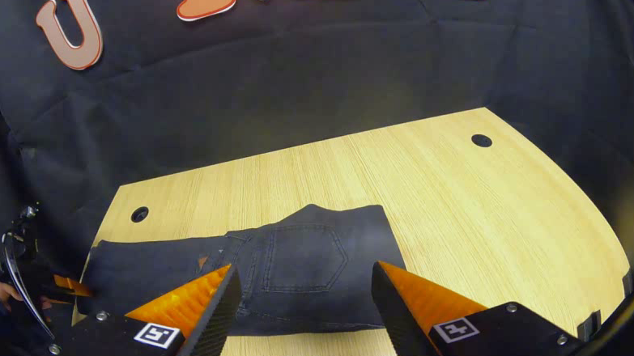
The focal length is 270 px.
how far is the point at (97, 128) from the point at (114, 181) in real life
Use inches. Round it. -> 9 in
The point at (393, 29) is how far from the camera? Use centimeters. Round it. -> 43 cm
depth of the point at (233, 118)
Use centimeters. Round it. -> 56 cm
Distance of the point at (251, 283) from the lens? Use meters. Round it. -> 0.35 m
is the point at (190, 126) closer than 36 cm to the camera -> no
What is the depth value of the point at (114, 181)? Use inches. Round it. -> 26 in
